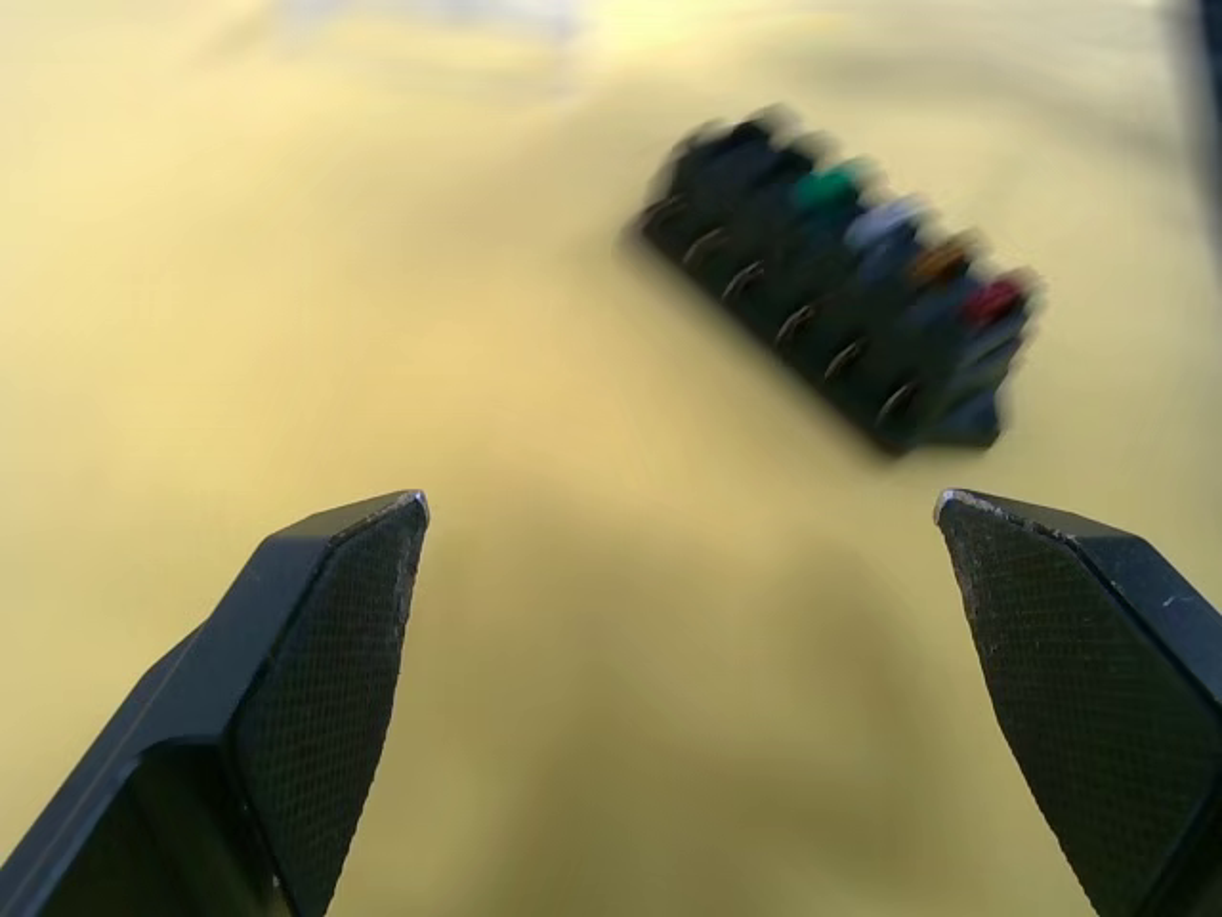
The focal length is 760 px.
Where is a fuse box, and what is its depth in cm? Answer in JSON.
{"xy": [841, 279], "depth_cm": 17.1}
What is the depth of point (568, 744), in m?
0.103
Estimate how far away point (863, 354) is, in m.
0.170
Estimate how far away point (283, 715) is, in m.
0.062
